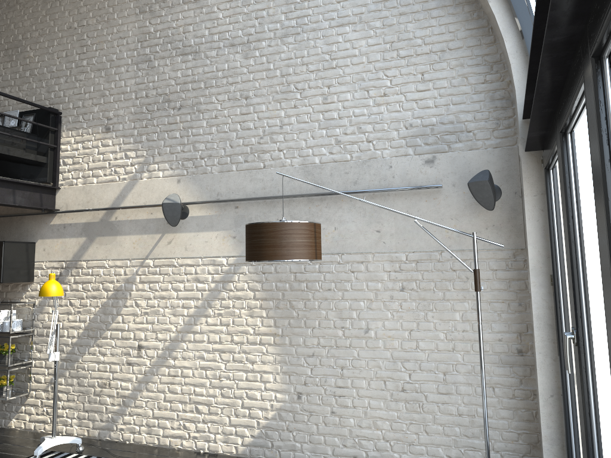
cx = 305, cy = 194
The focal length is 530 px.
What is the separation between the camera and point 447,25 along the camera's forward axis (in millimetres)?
4369

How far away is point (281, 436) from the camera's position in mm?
4448

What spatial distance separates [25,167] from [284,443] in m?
3.92

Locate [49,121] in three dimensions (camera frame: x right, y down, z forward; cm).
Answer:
(-273, -78, 564)

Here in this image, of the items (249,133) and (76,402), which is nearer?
(249,133)

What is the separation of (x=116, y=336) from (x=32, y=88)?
2.97 metres

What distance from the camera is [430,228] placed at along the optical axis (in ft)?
13.8

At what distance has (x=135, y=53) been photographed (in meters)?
5.49

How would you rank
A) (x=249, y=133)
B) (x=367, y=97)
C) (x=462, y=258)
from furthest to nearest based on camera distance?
(x=249, y=133)
(x=367, y=97)
(x=462, y=258)

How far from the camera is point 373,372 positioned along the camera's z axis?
425cm

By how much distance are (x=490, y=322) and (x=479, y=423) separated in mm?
744

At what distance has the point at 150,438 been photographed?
4897 mm

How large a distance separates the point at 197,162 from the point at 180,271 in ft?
3.42

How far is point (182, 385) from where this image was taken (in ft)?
15.9

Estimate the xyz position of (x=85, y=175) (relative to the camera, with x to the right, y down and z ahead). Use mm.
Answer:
(-2311, -200, 5534)

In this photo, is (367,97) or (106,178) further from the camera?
(106,178)

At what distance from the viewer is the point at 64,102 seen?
5761 millimetres

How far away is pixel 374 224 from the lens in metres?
4.38

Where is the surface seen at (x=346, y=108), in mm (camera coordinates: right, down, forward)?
(361, -752, 4593)

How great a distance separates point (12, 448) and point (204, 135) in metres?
3.40

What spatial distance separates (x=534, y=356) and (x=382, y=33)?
9.34ft

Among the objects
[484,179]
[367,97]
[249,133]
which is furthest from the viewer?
[249,133]

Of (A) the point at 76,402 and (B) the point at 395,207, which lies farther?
(A) the point at 76,402
